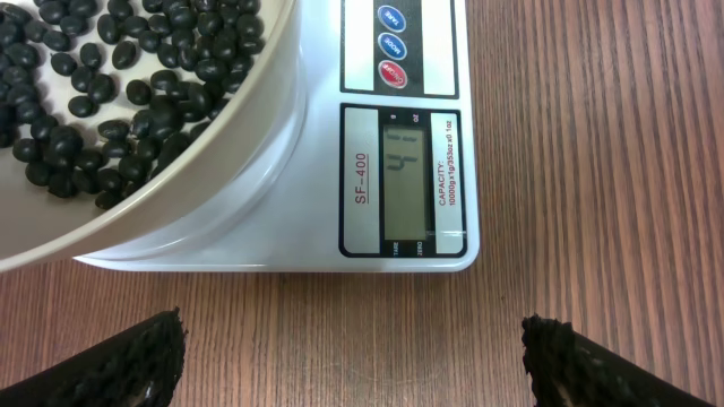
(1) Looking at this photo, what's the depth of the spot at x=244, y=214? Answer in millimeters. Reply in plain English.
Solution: The camera is 151 mm from the spot at x=244, y=214.
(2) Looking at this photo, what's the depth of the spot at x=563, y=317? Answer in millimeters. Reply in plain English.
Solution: The camera is 171 mm from the spot at x=563, y=317.
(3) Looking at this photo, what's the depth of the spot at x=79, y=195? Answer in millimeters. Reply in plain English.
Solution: The camera is 134 mm from the spot at x=79, y=195.
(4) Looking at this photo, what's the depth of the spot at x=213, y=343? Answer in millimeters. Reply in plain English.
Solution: The camera is 167 mm from the spot at x=213, y=343.
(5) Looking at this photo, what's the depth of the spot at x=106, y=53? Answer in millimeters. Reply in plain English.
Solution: The camera is 146 mm from the spot at x=106, y=53.
